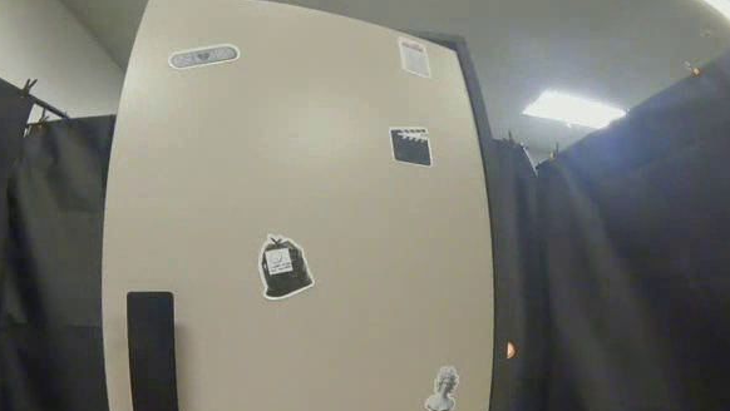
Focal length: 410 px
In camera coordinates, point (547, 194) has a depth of 152cm.
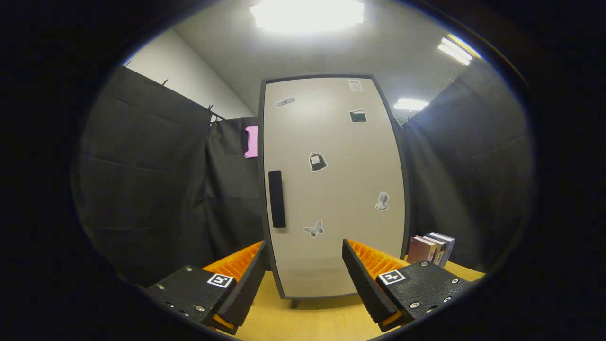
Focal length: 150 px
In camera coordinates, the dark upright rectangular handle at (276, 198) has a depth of 31cm.
